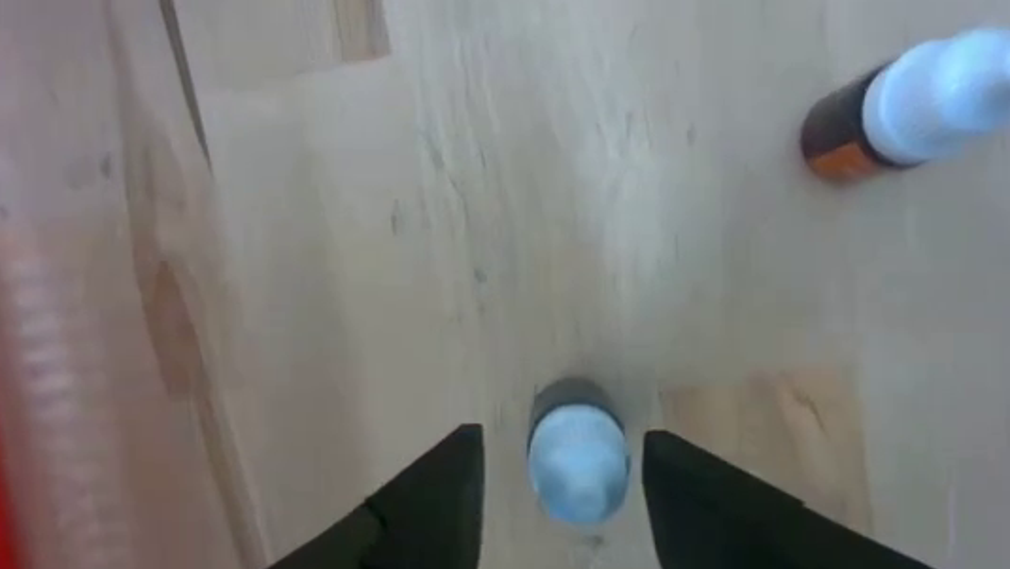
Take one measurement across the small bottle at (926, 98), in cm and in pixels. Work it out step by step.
Actual size: about 1.7 cm
Edges: (903, 55), (955, 150)
Apparent size = sqrt((955 - 903)^2 + (150 - 55)^2) = 108 px
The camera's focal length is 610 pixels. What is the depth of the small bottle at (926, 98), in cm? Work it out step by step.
Depth = focal length * actual size / apparent size = 610 * 1.7 / 108 = 9.6 cm
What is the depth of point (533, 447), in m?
0.108
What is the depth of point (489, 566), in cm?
14.2
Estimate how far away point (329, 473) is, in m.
0.140
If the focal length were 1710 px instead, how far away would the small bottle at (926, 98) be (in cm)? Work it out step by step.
Depth = focal length * actual size / apparent size = 1710 * 1.7 / 108 = 26.9 cm
